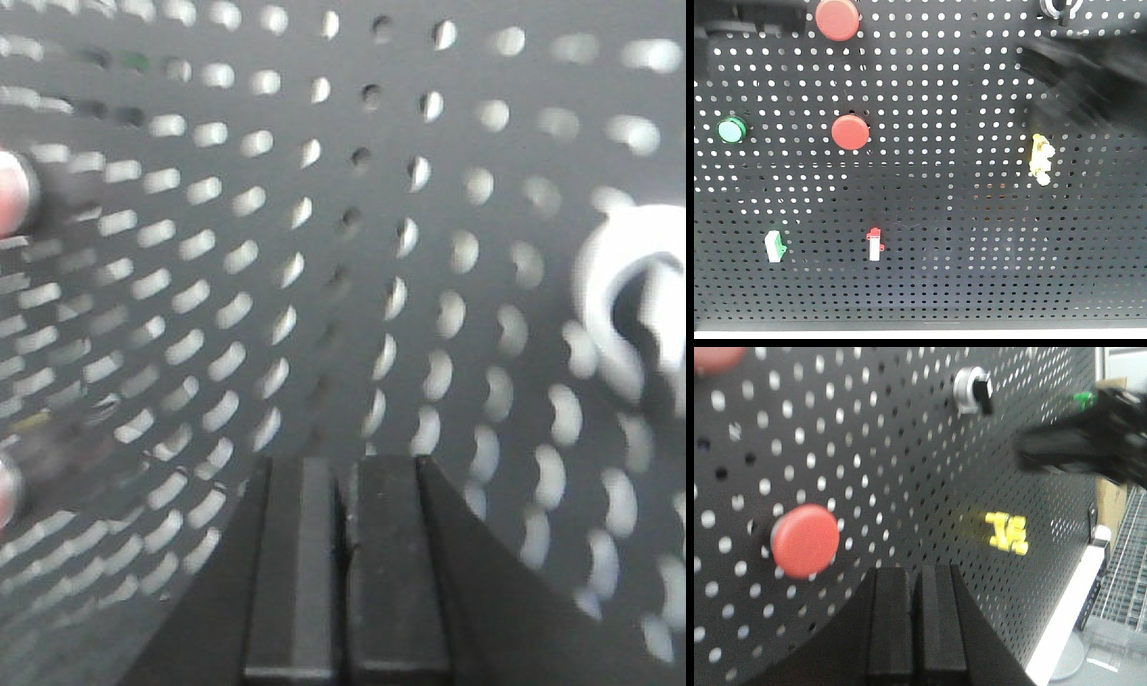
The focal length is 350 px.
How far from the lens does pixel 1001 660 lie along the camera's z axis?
0.230ft

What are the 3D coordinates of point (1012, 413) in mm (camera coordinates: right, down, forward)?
(119, -104, 415)

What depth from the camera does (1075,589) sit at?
67.7 cm

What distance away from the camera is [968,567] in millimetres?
376

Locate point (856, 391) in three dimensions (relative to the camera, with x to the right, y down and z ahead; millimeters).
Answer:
(-37, -74, 233)

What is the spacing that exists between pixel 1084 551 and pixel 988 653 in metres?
0.763

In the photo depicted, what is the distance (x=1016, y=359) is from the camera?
0.402 metres

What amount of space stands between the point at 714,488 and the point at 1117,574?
1.664 m

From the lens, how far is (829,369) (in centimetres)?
21.5

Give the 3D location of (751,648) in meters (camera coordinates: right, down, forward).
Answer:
(-0.092, 0.084, 0.200)

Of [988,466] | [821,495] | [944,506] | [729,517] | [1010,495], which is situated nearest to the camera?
[729,517]

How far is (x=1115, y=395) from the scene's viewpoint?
0.223 metres

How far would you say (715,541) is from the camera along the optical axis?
7.08 inches

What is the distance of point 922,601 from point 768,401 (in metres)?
0.152

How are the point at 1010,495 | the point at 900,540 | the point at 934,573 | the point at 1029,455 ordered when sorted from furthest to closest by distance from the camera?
the point at 1010,495, the point at 900,540, the point at 1029,455, the point at 934,573

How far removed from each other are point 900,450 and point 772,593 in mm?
136

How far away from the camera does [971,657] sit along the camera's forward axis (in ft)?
0.231

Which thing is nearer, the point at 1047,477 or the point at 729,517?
the point at 729,517

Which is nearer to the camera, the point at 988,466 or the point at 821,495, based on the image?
the point at 821,495

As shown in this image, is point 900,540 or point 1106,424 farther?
point 900,540

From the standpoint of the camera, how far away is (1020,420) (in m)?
0.433

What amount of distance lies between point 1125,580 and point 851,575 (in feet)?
5.086

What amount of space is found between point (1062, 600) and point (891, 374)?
576mm
